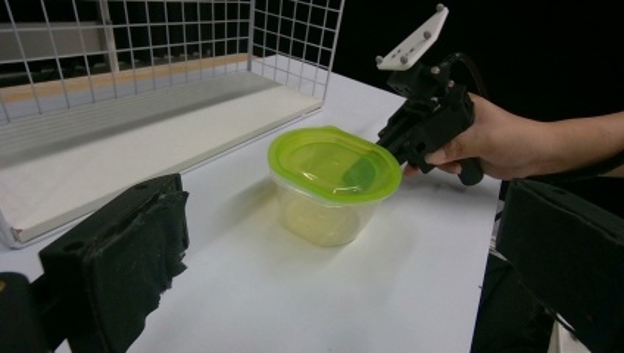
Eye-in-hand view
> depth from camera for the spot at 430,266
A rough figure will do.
That's 26cm.
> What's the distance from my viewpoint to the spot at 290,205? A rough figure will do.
25cm.
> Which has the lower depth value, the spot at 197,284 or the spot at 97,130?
Going with the spot at 197,284.
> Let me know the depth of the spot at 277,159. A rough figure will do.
That's 24cm.
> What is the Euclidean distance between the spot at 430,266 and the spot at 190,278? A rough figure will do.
Looks like 18cm.
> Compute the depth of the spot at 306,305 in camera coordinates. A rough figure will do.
About 21cm.
